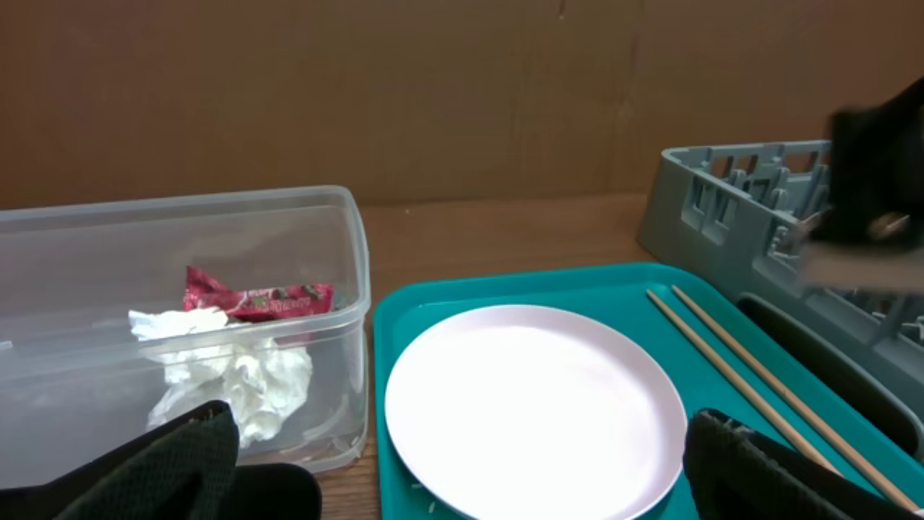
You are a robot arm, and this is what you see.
- For alignment with the red sauce packet, is a left correction of the hand required? Reply YES or NO.
- YES
- How much more forward travel do the fingers need to be level with the red sauce packet? A rough figure will do.
- About 221 mm along the axis.
- left/right distance from the fingertips to the plate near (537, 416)
A rough figure will do.
- 48 mm to the right, roughly.
- What's the range from the camera to the plate? A rough figure will do.
- Roughly 302 mm from the viewpoint.
